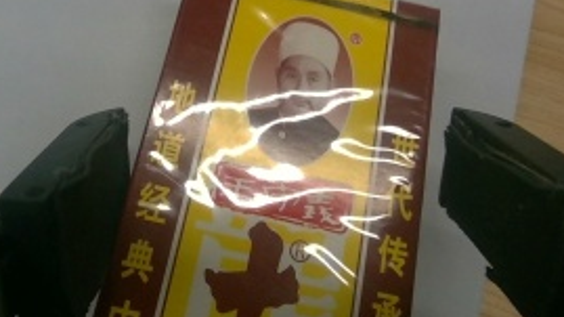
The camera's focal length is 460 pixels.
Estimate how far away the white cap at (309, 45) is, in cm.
10.0
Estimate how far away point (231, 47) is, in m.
0.10
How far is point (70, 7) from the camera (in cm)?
12.3
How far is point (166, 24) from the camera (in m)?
0.12
